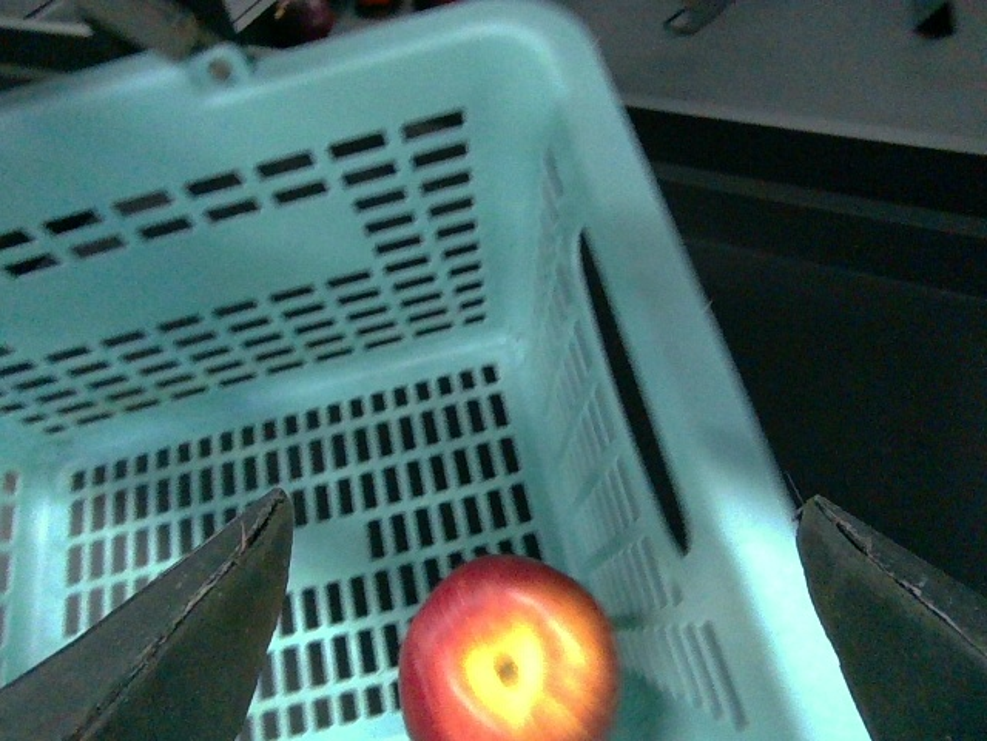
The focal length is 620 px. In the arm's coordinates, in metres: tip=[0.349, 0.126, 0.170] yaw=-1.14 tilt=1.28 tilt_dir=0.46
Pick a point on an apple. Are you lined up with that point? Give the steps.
Apple: at (509, 656)
Going straight down, the gripper lands at: (548, 727)
Offset right in the picture ≈ -0.012 m
Offset up in the picture ≈ 0.021 m
Picture right, in the arm's axes = (cos(yaw), sin(yaw)) = (cos(-1.14), sin(-1.14)) = (0.418, -0.909)
Picture up, in the arm's axes = (-sin(yaw), cos(yaw)) = (0.909, 0.418)
Move = offset right × picture right + offset up × picture up = -0.012 × (0.418, -0.909) + 0.021 × (0.909, 0.418) = (0.014, 0.020) m
Target = tip + move = (0.349, 0.126) + (0.014, 0.020) = (0.363, 0.146) m
Distance to move = √(0.014² + 0.020²) = 0.024 m
Lined up (within 0.02 m)? 0.024 ≥ 0.02, so no
